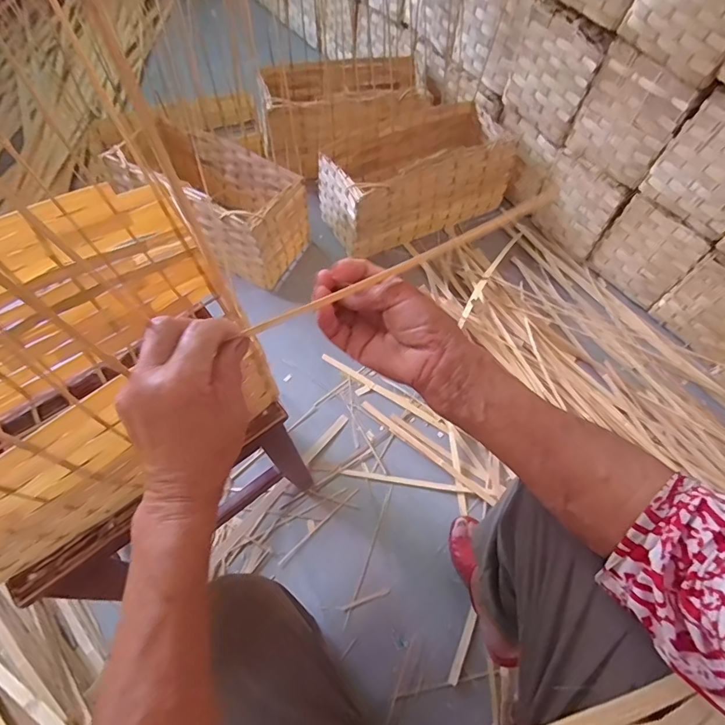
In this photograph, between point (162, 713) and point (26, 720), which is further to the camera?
point (26, 720)

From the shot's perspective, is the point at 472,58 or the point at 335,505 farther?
the point at 472,58

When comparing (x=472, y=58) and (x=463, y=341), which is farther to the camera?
(x=472, y=58)

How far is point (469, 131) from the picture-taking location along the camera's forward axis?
46.02 inches

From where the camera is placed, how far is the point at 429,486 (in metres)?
0.872

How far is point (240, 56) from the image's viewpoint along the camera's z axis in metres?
1.964

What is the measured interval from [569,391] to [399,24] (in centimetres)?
104.3

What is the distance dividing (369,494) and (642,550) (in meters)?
0.598

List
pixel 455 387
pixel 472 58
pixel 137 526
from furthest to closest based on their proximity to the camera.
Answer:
pixel 472 58
pixel 455 387
pixel 137 526

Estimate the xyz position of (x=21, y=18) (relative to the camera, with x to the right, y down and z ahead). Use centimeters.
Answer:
(-110.1, -111.0, 147.3)

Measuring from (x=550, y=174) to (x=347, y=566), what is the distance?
992 millimetres

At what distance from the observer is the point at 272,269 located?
3.380 feet

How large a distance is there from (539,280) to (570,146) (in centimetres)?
29.5

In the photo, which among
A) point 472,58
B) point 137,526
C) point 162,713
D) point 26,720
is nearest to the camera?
point 162,713

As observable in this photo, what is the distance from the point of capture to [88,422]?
34.0 centimetres

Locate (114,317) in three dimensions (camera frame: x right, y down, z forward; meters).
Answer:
(-0.296, -0.053, 0.545)

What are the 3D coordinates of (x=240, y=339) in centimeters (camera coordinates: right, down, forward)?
(-9.2, -1.7, 34.5)

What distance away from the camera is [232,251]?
3.317ft

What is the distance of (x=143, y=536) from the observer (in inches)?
11.51

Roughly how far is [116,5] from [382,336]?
2.060 m

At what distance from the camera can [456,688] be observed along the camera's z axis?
0.724m

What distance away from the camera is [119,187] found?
3.491 feet

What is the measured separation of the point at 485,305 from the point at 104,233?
75.7cm
